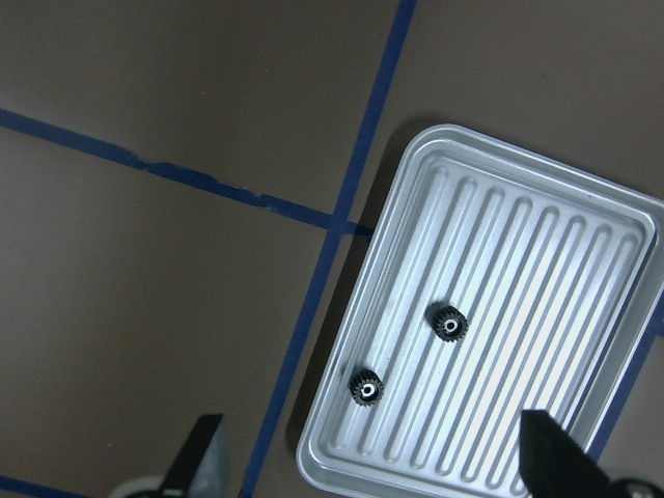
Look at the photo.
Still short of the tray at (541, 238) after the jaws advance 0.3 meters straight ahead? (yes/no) No
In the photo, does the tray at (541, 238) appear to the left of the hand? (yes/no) No
